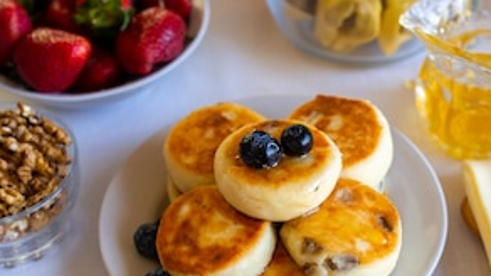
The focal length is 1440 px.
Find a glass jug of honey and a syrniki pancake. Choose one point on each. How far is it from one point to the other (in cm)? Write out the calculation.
Glass jug of honey: at (490, 66), depth ≈ 80.5 cm
Syrniki pancake: at (278, 180), depth ≈ 71.8 cm
Difference in the image plane ≈ 13.6 cm
Depth difference = 80.5 − 71.8 = 8.7 cm
Total distance = √(difference in the image plane² + depth difference²) = √(13.6² + 8.7²) = 16.1 cm
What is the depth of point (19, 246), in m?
0.768
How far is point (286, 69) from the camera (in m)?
0.891
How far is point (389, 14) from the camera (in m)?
0.850
